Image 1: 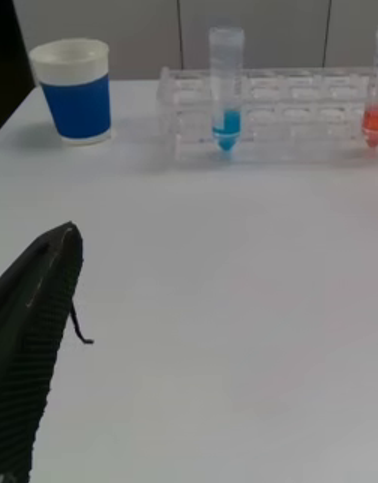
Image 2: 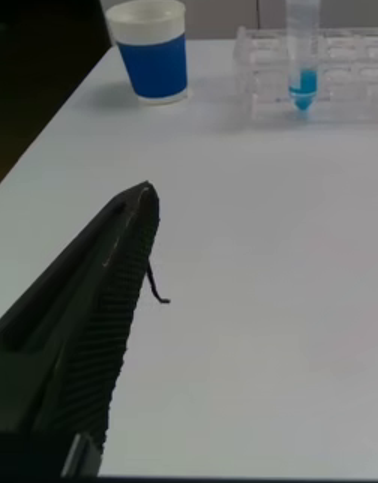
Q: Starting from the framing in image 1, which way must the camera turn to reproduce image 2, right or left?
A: Left.
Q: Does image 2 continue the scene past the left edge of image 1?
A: Yes.
